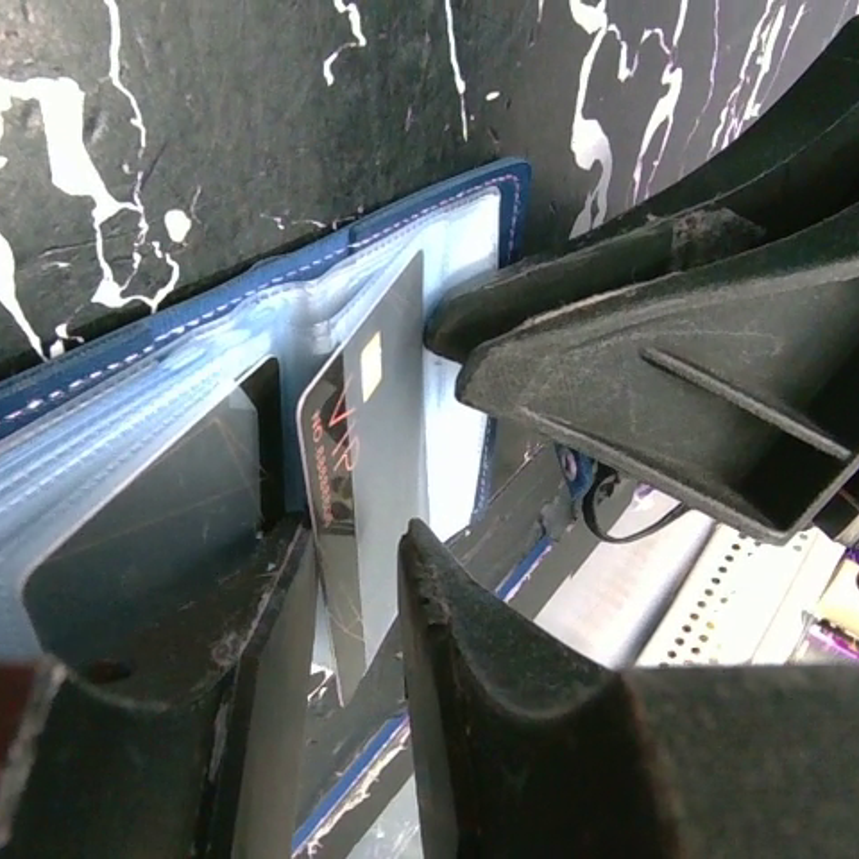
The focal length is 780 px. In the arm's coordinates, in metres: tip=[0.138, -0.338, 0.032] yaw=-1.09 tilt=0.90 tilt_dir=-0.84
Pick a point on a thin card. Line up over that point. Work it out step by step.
Thin card: at (364, 398)
Spot straight below the gripper: (350, 528)
Gap right in the picture ~ 0.009 m
Gap up in the picture ~ 0.024 m
Picture right, in the arm's axes = (cos(yaw), sin(yaw)) = (cos(-1.09), sin(-1.09)) = (0.462, -0.887)
Picture up, in the arm's axes = (-sin(yaw), cos(yaw)) = (0.887, 0.462)
Move = gap right * picture right + gap up * picture up = 0.009 * (0.462, -0.887) + 0.024 * (0.887, 0.462) = (0.025, 0.003) m
Target = tip + move = (0.138, -0.338) + (0.025, 0.003) = (0.163, -0.335) m
Length of the move = sqrt(0.025**2 + 0.003**2) = 0.025 m
Already lined up (within 0.02 m)? 0.025 >= 0.02, so no
